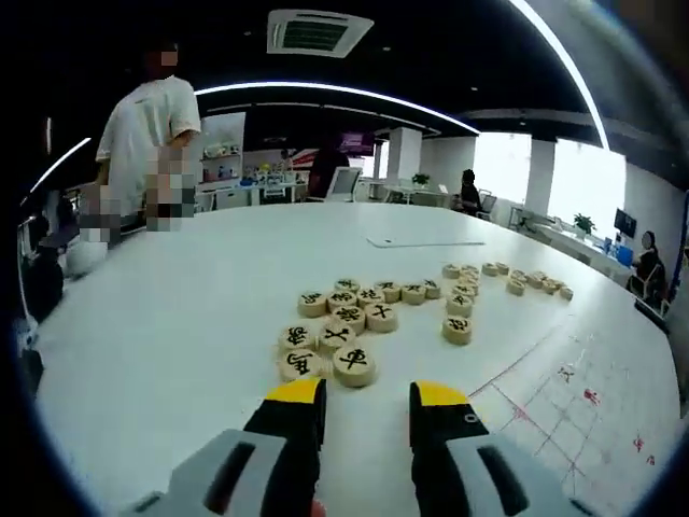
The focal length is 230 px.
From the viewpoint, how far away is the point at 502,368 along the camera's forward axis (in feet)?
0.455

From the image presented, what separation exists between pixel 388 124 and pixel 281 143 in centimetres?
303.6

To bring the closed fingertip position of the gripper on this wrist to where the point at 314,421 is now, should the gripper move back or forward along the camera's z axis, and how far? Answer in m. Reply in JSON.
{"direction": "back", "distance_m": 0.054}

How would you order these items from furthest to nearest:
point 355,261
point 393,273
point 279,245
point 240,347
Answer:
point 279,245 > point 355,261 > point 393,273 > point 240,347

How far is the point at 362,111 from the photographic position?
14.578 ft

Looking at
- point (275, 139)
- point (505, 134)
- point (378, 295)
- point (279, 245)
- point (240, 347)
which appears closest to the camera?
point (240, 347)

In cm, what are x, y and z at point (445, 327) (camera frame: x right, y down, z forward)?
(6.9, 4.1, 17.3)

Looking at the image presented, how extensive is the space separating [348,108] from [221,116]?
294.4 centimetres

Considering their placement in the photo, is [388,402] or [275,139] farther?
[275,139]

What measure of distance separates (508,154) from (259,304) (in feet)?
18.601

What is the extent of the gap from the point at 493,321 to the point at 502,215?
5111 millimetres

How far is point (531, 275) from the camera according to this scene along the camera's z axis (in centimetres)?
29.6

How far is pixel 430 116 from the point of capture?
4.404m

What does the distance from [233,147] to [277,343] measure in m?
4.045

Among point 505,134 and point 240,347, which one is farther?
point 505,134

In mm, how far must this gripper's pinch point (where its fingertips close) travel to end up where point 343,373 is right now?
9

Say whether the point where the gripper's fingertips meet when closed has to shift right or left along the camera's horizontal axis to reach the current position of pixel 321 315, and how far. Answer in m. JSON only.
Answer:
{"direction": "left", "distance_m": 0.031}

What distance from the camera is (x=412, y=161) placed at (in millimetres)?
5793

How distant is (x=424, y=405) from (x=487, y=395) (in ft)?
0.233

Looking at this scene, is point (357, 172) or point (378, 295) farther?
point (357, 172)

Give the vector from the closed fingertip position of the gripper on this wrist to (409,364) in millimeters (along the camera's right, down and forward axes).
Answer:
(37, 10, 23)

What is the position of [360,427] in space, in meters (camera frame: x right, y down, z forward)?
(0.000, 0.079, 0.101)

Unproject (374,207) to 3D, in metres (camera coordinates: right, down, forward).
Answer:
(0.054, -0.267, 0.840)

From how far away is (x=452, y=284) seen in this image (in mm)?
268

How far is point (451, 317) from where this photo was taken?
18.2 centimetres

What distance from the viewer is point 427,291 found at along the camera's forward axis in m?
0.231

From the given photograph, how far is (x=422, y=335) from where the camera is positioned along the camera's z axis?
177 mm
